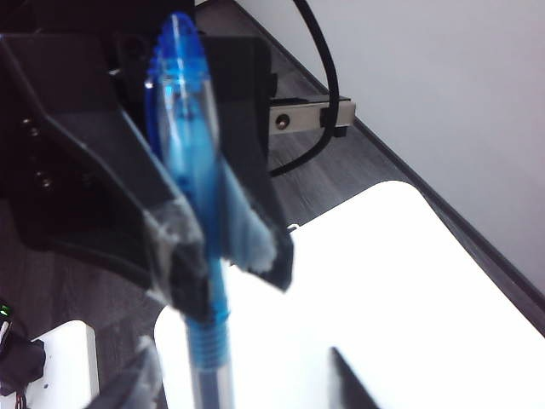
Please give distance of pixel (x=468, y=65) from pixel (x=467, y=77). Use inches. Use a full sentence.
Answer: The distance from pixel (x=468, y=65) to pixel (x=467, y=77) is 1.3 inches.
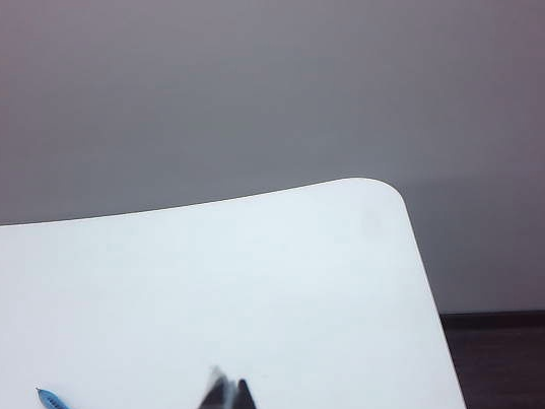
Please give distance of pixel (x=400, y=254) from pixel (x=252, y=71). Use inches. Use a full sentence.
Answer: The distance from pixel (x=400, y=254) to pixel (x=252, y=71) is 17.9 inches.
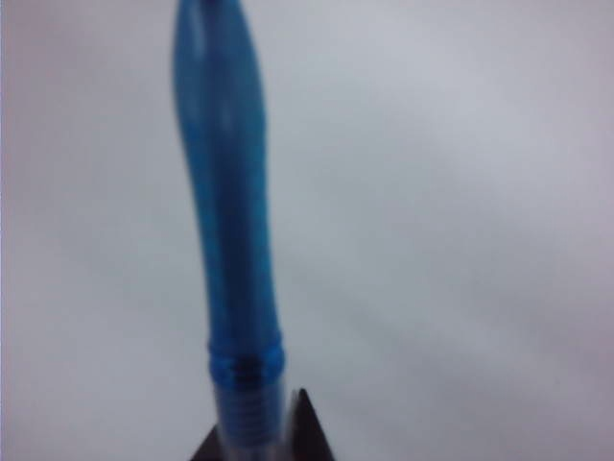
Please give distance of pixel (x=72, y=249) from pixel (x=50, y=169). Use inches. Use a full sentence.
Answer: The distance from pixel (x=72, y=249) to pixel (x=50, y=169) is 1.6 inches.
